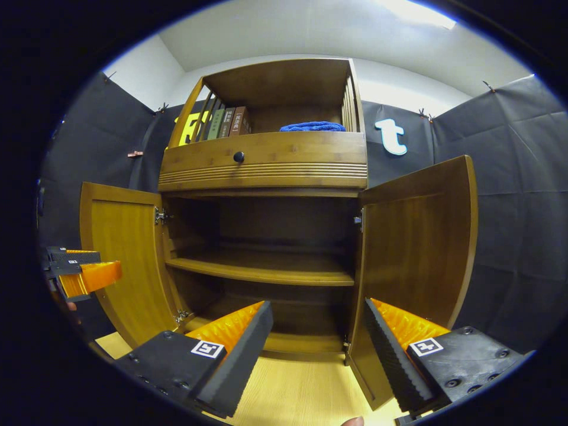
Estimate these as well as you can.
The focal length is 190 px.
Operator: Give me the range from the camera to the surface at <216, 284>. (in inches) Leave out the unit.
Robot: 32.8
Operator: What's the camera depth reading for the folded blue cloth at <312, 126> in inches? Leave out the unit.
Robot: 19.8
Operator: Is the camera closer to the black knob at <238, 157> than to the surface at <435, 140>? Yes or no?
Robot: yes
